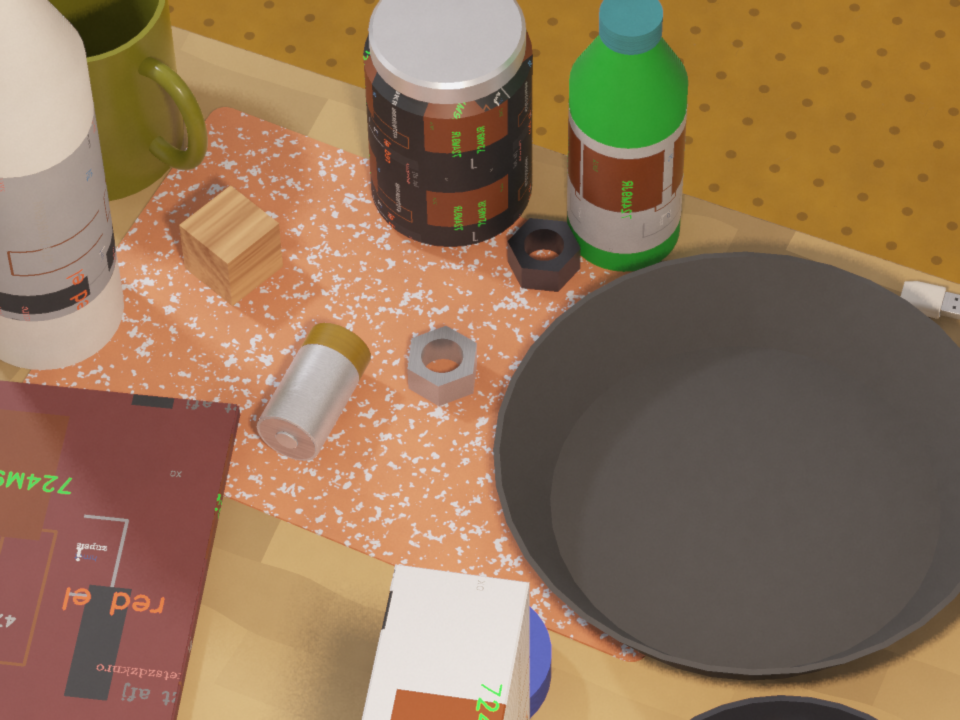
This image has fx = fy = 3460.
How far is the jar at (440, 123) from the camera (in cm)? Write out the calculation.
Real size ≈ 8.1 cm
Opposite edges: (367, 123), (532, 123)
Size in pixels = 532 - 367 = 165 px
Depth = focal length · real size / size in pixels = 3460 · 8.1 / 165 = 169.9 cm
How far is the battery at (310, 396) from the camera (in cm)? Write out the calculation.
Real size ≈ 6.8 cm
Opposite edges: (279, 452), (349, 330)
Size in pixels = √((349 - 279)² + (452 - 330)²) = 141 px
Depth = focal length · real size / size in pixels = 3460 · 6.8 / 141 = 166.9 cm
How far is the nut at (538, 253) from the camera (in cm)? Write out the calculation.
Real size ≈ 3.6 cm
Opposite edges: (507, 251), (580, 258)
Size in pixels = √((580 - 507)² + (258 - 251)²) = 73 px
Depth = focal length · real size / size in pixels = 3460 · 3.6 / 73 = 170.6 cm
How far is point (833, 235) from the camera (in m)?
2.955
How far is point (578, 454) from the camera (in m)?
1.671
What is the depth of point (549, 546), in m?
1.629
